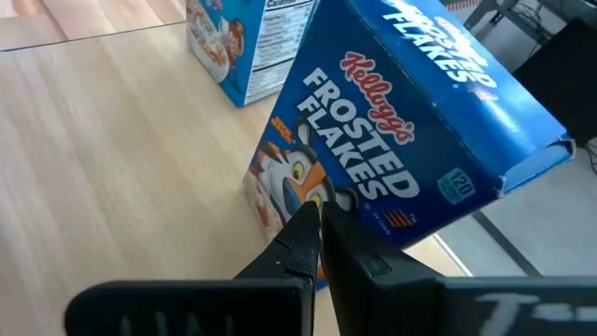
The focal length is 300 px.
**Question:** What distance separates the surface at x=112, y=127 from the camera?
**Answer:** 17.7 cm

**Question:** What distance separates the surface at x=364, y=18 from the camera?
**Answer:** 7.9 cm

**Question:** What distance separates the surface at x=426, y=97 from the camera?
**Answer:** 7.0 cm

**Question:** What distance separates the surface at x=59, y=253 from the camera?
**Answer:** 13.7 cm

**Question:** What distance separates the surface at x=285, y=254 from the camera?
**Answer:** 6.7 cm

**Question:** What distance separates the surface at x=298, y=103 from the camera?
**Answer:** 10.9 cm

